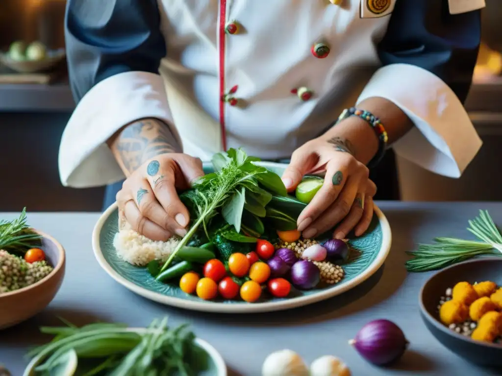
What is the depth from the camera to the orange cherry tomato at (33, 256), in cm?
85.2
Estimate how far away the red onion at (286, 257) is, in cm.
95.1
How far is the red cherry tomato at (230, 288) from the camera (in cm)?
87.4
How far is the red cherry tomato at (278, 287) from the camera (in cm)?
87.7
